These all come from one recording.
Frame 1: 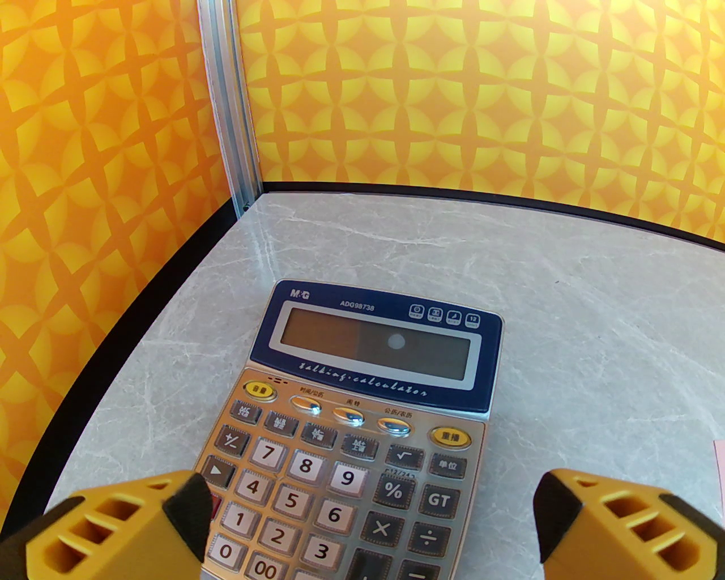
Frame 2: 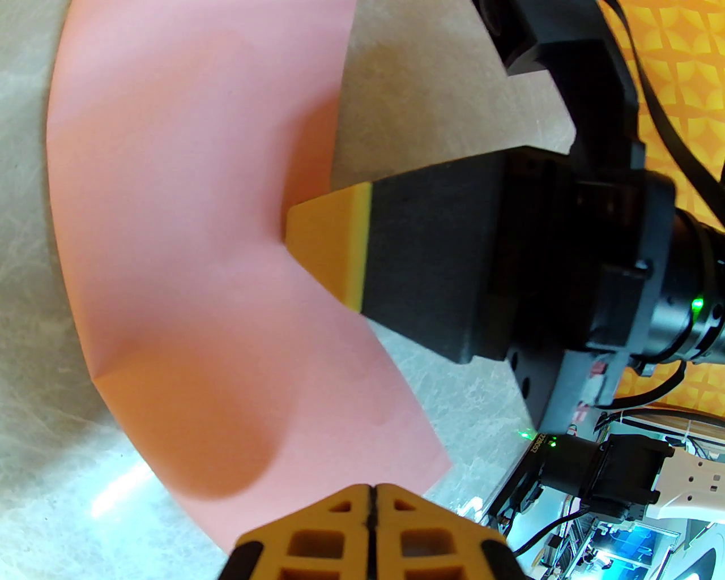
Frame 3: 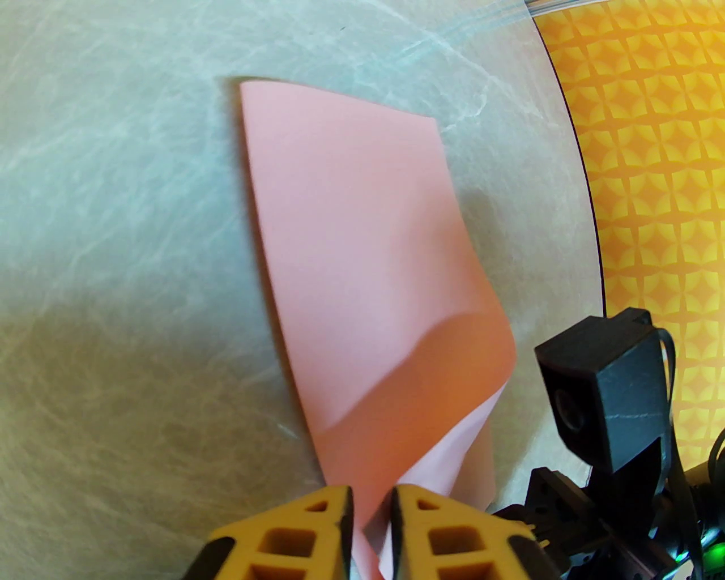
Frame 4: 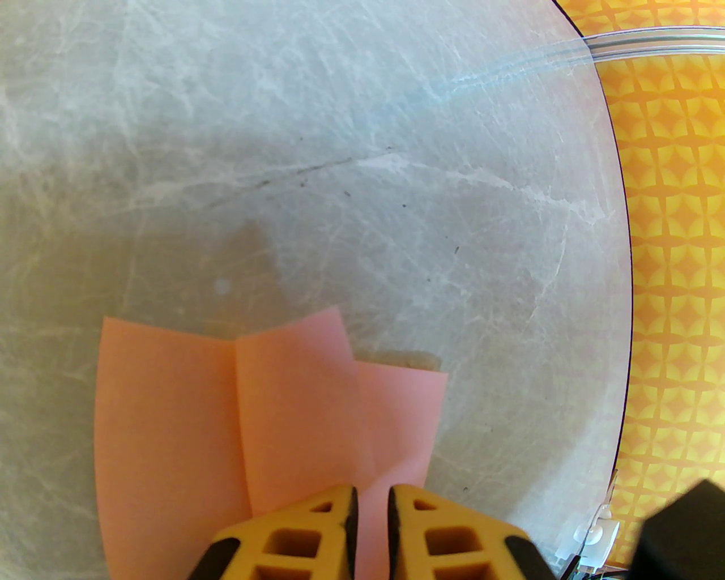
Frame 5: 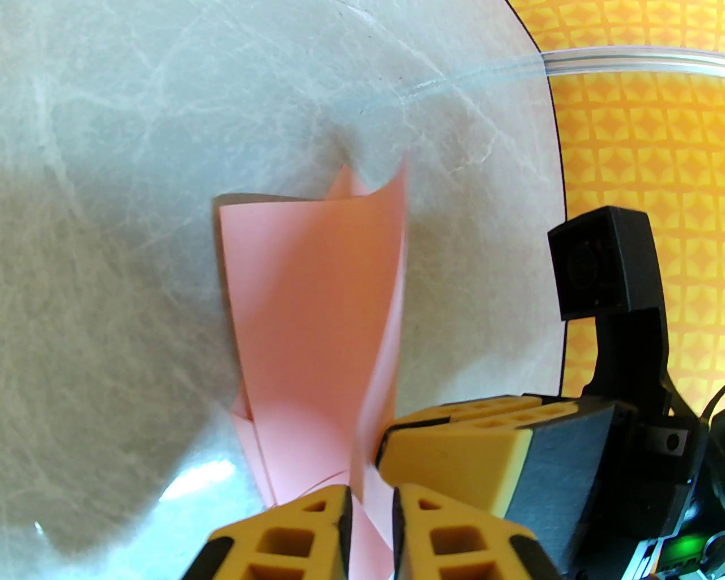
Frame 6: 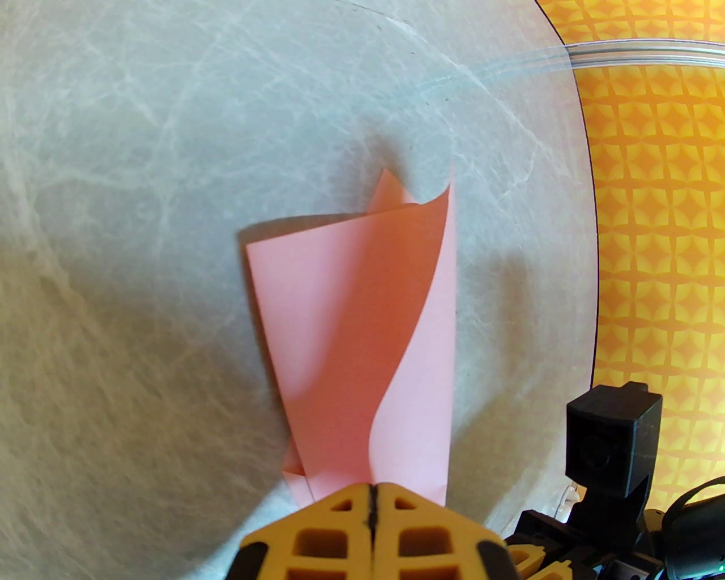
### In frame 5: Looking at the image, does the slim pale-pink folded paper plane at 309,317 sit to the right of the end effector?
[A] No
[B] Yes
A

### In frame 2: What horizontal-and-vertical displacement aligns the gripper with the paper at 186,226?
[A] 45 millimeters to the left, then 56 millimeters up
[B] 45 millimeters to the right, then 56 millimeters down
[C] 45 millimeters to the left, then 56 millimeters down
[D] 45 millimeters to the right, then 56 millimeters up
A

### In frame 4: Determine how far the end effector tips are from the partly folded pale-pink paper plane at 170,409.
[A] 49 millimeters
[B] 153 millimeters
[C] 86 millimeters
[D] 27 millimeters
A

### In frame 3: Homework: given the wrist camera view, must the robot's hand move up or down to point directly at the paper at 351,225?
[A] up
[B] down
A

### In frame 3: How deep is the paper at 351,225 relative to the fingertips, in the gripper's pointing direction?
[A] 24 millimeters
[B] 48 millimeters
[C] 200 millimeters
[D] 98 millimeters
B

